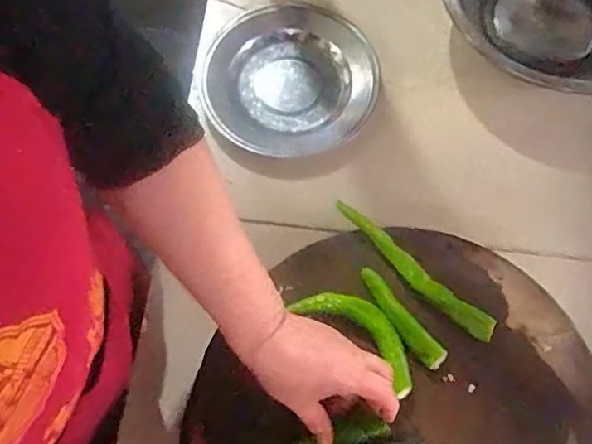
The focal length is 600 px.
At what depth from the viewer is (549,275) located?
25.61 inches

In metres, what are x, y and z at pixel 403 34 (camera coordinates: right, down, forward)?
(0.132, -0.231, 0.739)

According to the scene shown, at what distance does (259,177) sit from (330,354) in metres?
0.24

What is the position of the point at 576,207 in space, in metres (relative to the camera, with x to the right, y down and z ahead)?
(0.306, -0.016, 0.653)

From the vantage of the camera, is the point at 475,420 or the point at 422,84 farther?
the point at 422,84

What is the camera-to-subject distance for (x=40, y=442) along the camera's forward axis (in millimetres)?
364

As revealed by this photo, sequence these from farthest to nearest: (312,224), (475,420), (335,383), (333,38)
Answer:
(333,38) → (312,224) → (475,420) → (335,383)

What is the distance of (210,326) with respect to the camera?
2.088ft

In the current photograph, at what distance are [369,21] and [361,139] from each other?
0.592 ft

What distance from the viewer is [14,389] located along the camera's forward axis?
29.6cm

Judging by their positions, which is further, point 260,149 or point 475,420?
point 260,149

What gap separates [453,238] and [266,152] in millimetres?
222

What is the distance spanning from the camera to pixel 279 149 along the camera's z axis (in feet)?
2.19

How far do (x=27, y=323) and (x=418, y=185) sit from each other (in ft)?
1.53

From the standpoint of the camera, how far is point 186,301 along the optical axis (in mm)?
637

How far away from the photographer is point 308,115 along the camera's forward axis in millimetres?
692

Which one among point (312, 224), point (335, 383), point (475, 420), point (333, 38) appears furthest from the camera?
point (333, 38)

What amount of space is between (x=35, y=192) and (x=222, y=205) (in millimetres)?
166

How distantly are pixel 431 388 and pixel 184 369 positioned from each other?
0.809 ft

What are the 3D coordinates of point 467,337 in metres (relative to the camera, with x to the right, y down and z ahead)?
(0.162, 0.109, 0.567)

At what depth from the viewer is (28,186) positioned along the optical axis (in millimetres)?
273

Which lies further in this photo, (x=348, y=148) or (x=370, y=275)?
(x=348, y=148)

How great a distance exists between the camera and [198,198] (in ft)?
1.37
